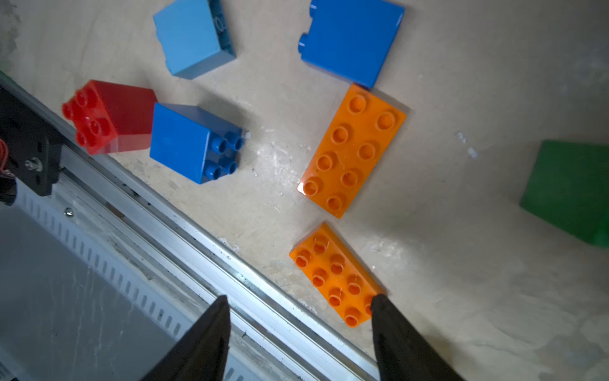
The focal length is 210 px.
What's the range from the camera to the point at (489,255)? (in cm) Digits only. 11.9
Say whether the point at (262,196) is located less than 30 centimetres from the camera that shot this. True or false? true
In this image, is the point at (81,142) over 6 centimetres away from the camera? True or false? true
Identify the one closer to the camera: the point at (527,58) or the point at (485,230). point at (527,58)
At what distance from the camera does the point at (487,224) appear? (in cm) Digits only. 11.6
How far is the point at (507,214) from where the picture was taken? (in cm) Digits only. 11.2
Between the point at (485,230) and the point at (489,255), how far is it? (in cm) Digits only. 1.5
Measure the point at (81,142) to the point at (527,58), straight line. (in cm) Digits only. 24.2
